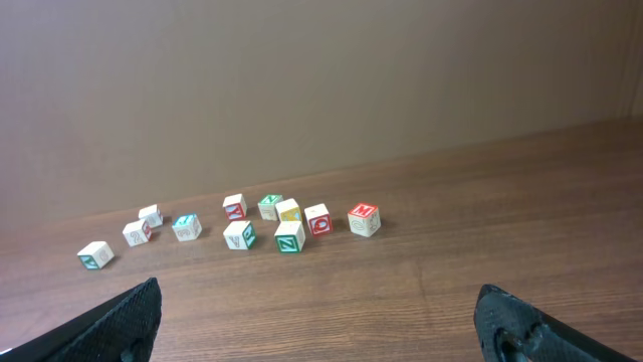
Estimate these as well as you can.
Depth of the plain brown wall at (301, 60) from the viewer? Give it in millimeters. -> Approx. 544 mm.
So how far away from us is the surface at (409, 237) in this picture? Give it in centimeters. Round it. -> Approx. 40 cm.
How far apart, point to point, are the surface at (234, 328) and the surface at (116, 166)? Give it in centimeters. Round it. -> Approx. 48 cm.
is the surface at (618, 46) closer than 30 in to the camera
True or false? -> True.
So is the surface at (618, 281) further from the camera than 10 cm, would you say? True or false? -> True.
